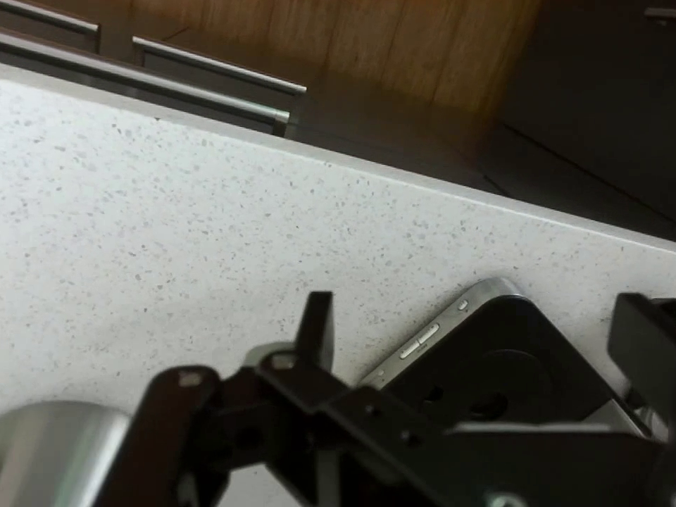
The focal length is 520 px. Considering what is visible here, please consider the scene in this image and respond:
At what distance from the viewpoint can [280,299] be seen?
397mm

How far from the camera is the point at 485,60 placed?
1.195 m

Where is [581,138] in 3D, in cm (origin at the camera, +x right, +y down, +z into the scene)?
(42.0, -19.9, 86.4)

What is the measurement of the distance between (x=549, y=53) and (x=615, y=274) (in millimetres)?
763

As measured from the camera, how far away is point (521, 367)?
1.344 feet

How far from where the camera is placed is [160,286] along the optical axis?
38.0 centimetres

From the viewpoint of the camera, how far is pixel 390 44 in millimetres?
1164

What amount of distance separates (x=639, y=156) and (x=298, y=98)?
0.504 meters

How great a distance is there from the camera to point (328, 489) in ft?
0.322

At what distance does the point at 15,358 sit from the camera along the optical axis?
1.294 feet

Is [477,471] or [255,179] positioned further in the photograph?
[255,179]

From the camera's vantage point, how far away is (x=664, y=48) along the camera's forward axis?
0.710 meters

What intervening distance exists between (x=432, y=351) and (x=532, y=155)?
575mm

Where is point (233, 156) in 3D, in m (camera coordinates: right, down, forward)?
(-0.068, -0.063, 0.344)

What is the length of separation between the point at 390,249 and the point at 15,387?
299 mm

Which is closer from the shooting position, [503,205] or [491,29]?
[503,205]

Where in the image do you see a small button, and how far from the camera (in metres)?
(462, 304), 0.395 metres

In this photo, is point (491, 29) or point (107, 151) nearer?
point (107, 151)
